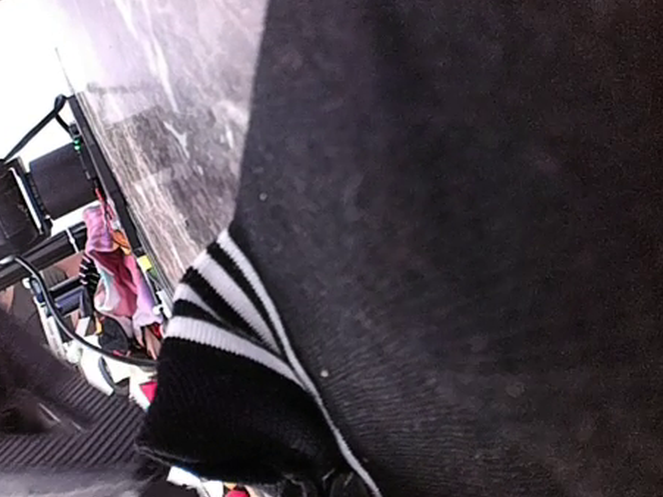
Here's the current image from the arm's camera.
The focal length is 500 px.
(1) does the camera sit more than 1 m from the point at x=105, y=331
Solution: no
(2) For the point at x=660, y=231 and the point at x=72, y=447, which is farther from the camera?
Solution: the point at x=72, y=447
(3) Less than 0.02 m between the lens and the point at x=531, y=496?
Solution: no
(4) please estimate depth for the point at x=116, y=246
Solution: approx. 0.630 m
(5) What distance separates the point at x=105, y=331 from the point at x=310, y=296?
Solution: approx. 0.688 m
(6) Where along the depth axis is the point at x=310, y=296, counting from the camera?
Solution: approx. 0.070 m
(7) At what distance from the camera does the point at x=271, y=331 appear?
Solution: approx. 0.089 m
